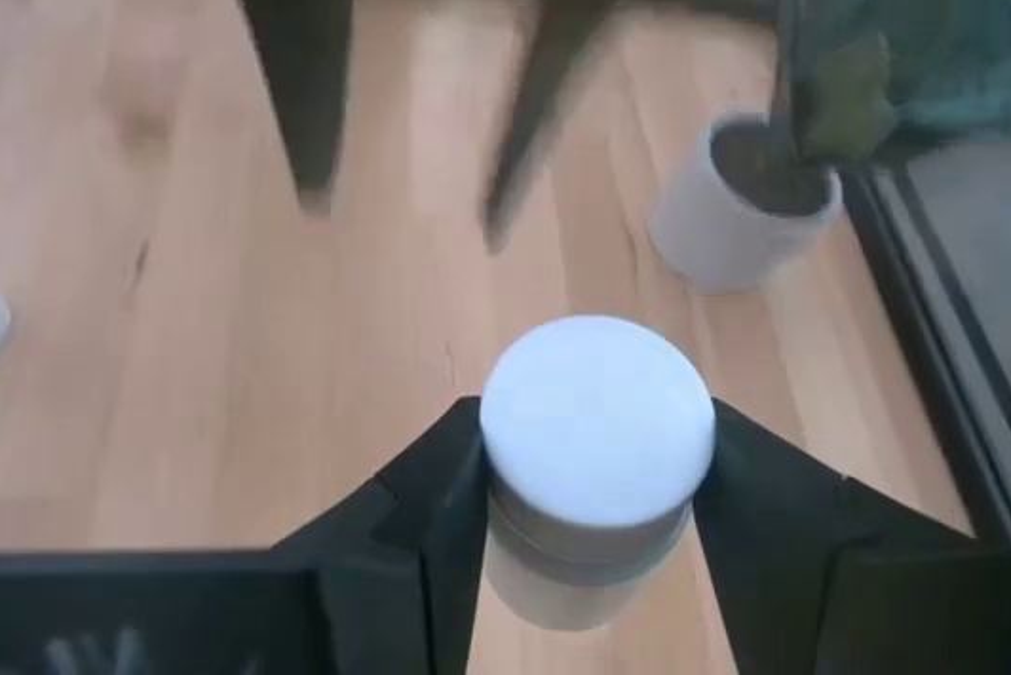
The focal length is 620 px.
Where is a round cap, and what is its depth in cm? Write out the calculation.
Position in the image: (595, 407)
Opposite edges: (598, 316), (598, 556)
Size in the image = 556 - 316 = 240 px
True size ~ 3.8 cm
Distance from the camera = focal length * true size / size in the image = 620 * 3.8 / 240 = 9.8 cm
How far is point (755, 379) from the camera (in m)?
0.383
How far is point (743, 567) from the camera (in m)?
0.077
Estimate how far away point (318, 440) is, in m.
0.301
